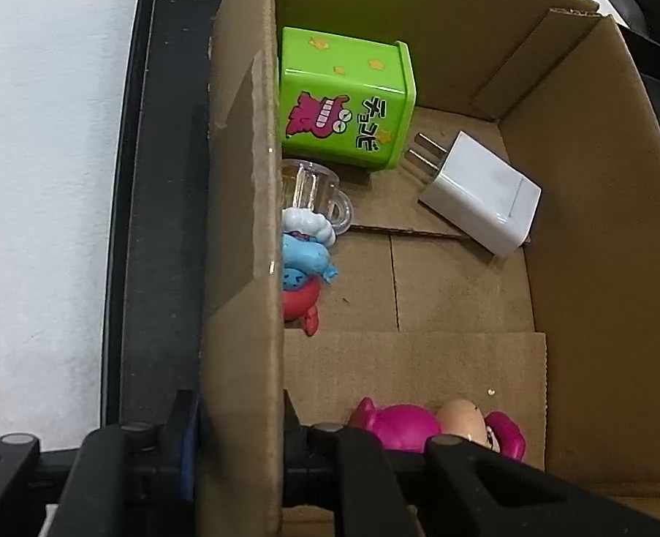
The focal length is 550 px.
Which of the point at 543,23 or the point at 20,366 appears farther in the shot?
the point at 543,23

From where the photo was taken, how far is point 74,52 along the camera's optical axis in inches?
8.66

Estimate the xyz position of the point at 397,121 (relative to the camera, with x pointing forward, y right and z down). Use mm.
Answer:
(195, 26, -54)

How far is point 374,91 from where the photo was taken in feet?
0.612

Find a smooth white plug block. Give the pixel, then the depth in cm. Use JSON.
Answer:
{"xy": [480, 203], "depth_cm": 22.2}

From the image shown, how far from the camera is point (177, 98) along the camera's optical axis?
0.745 ft

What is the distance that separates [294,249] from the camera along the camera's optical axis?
0.606ft

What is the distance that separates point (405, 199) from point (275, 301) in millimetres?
136

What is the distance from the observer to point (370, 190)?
0.229m

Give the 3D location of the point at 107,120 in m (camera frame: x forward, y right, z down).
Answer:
(0.214, -0.094, -0.065)

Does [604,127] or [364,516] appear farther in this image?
[604,127]

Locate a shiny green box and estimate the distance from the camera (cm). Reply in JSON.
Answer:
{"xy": [344, 107], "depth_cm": 18.9}

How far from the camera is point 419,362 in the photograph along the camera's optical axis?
210 millimetres

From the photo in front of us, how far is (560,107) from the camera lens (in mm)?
219

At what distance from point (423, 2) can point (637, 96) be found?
0.296 ft

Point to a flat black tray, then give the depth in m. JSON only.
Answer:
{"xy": [158, 77], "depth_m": 0.227}

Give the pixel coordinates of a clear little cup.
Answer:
(311, 195)

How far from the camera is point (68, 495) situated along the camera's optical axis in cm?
6.8

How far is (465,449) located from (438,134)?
7.36 inches

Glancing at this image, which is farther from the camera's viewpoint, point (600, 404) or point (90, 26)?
point (90, 26)

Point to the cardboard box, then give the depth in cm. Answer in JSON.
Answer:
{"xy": [604, 252], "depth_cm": 19.9}

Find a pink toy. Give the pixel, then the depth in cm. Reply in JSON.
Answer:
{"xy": [400, 426], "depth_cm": 17.4}

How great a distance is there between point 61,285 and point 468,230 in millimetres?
169
